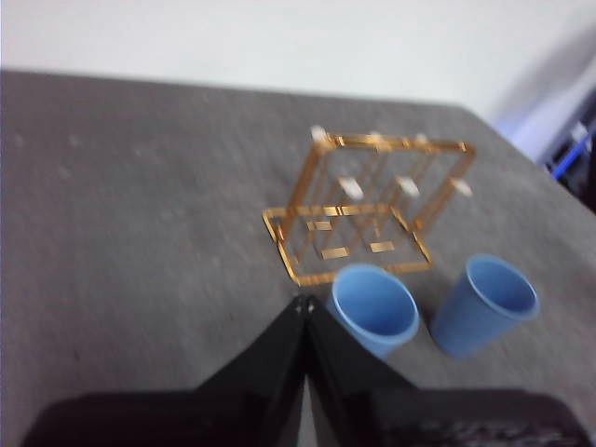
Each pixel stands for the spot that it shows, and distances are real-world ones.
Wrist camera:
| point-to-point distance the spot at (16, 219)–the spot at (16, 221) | 0.3 centimetres |
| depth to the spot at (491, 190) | 81.9 centimetres |
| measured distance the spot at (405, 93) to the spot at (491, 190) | 35.2 centimetres |
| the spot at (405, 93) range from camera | 103.4 centimetres |
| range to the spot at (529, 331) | 57.1 centimetres |
